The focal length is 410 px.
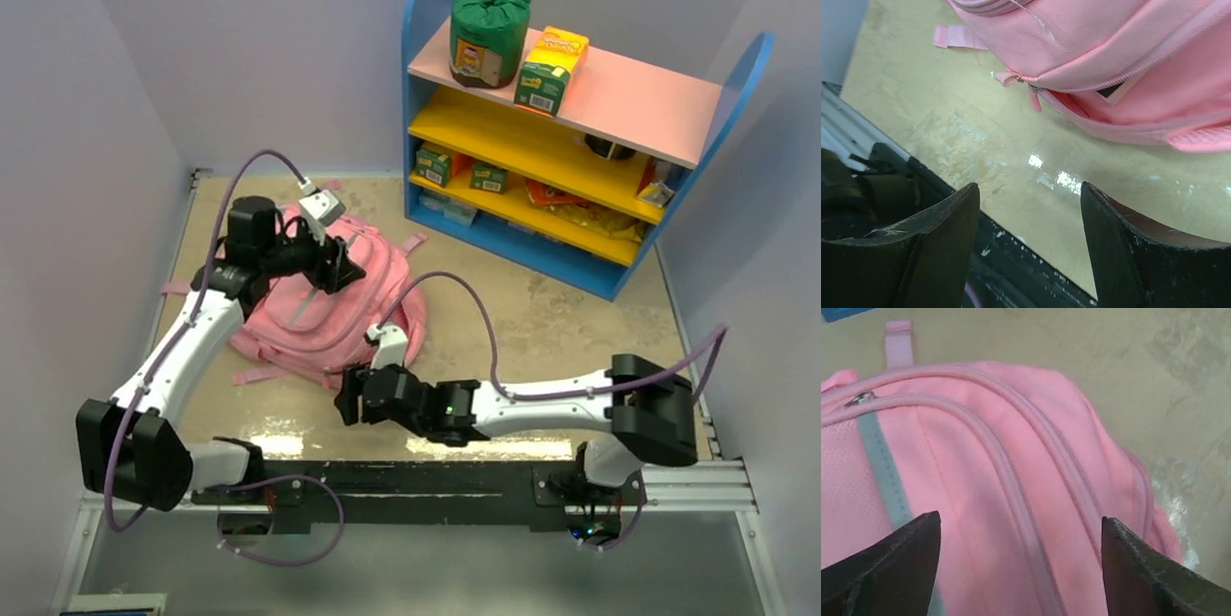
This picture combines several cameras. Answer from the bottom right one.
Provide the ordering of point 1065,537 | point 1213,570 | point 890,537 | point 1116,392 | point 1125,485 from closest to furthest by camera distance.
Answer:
1. point 890,537
2. point 1065,537
3. point 1125,485
4. point 1213,570
5. point 1116,392

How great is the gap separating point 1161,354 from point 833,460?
37.2 centimetres

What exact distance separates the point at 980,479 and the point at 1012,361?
26.8cm

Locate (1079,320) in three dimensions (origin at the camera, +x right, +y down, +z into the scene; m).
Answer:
(0.059, -0.157, 0.448)

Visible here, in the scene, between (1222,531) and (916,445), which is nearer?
(916,445)

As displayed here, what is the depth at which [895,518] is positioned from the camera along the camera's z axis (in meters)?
0.172

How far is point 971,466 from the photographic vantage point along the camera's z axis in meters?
0.183

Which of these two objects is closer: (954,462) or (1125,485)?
(954,462)

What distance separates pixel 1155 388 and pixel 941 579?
34.3 cm

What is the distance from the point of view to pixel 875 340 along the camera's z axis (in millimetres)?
416

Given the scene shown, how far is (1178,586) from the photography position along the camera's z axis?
0.282 ft

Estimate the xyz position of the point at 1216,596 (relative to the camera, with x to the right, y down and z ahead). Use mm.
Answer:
(39, 27, 81)

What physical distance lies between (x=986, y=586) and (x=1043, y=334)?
331mm

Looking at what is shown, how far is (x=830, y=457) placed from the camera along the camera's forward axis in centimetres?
18.8

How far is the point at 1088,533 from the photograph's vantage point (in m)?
0.179

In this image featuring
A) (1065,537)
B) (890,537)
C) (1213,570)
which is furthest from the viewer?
(1213,570)

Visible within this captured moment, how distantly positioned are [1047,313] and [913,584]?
388 millimetres

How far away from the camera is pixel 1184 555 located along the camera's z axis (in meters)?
0.380

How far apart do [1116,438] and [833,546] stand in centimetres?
29.6

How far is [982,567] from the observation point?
17.1 cm

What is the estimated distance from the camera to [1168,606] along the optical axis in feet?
0.246

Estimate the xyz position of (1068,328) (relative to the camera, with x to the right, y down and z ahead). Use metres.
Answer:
(0.047, -0.147, 0.444)
